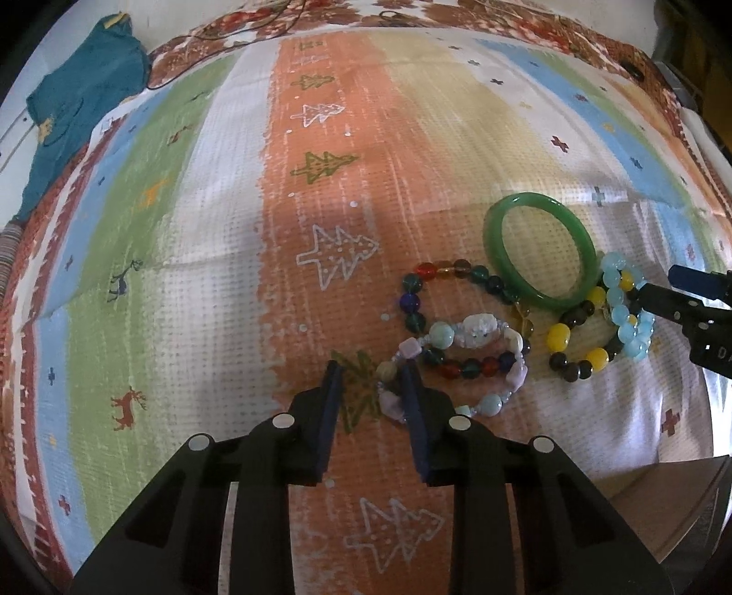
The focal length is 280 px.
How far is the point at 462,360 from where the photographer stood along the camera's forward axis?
11.9 centimetres

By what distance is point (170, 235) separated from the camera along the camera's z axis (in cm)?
14.4

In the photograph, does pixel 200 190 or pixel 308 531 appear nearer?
pixel 308 531

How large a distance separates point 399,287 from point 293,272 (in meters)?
0.05

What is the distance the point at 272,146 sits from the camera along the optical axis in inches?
6.68

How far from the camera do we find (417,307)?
0.415 ft

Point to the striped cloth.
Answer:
[219, 256]

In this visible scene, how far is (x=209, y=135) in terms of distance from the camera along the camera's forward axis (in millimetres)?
182

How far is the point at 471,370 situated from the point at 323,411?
6.8cm

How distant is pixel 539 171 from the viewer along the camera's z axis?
15.5 centimetres

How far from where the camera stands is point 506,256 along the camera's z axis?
13.3cm

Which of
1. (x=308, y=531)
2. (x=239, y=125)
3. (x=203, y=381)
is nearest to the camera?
(x=308, y=531)

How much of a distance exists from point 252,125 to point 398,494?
0.26m

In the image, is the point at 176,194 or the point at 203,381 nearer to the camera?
the point at 203,381

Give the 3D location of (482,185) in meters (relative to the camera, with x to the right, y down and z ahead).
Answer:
(0.068, -0.071, 0.151)

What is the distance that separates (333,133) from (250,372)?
16.4 cm

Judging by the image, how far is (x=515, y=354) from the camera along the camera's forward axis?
0.12m

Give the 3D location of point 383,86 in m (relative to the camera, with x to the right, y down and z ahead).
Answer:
(0.011, -0.194, 0.199)

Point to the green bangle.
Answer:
[542, 250]
